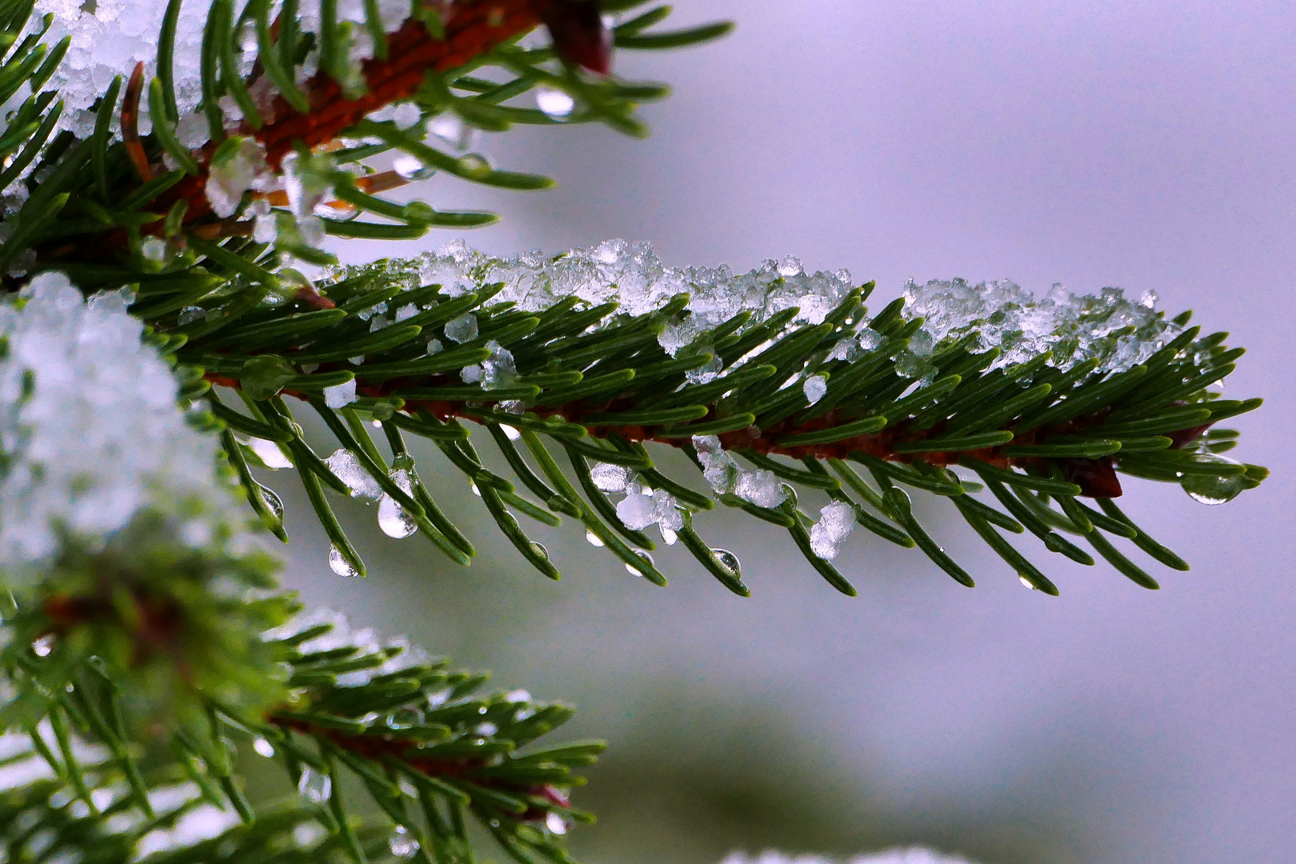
Given the point at [86, 206] and the pine branch near [733, 410], return the one closer to the camera. Reply in plain English. It looks like the point at [86, 206] is nearer.
Given the reddish brown branch stem near [422, 766] and the point at [225, 651], return the one closer to the camera. Reply in plain English. It looks like the point at [225, 651] is nearer.
Given the point at [1000, 322] and the point at [138, 446], return the one closer to the camera. Reply in plain English. It looks like the point at [138, 446] is nearer.
